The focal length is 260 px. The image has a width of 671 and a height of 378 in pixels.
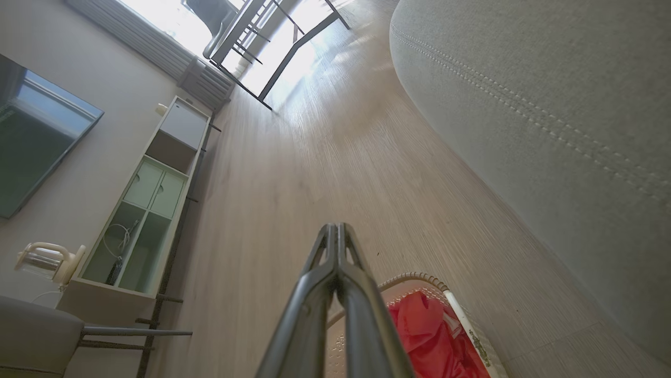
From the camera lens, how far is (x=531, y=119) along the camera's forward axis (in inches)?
7.63

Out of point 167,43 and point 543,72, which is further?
point 167,43

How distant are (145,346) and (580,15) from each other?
6.602 ft

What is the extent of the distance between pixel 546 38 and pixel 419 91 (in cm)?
21.3

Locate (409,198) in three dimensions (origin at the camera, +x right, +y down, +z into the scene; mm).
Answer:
(182, 23, 642)

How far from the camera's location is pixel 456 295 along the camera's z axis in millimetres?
473

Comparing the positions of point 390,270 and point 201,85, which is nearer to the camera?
point 390,270

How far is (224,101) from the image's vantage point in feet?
10.480

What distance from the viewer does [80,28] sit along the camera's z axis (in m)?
2.579

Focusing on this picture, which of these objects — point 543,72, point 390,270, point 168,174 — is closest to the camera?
point 543,72

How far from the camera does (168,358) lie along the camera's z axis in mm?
1222

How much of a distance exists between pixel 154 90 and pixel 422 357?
137.72 inches

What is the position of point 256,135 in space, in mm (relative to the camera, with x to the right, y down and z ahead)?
(-527, -356, 1747)

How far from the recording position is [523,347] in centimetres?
37.8

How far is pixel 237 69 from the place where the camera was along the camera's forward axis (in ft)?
9.931

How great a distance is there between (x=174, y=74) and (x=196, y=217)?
2.253m

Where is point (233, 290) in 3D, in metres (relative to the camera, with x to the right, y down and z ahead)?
(-0.418, 0.416, 1.069)

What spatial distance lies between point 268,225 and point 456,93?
37.37 inches

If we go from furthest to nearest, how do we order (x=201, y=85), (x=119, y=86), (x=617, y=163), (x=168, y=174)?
1. (x=201, y=85)
2. (x=119, y=86)
3. (x=168, y=174)
4. (x=617, y=163)

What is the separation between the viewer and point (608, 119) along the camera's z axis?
0.149 m

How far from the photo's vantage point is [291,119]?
142.8cm

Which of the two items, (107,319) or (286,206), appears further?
(107,319)

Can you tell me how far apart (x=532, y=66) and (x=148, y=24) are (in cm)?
383.6
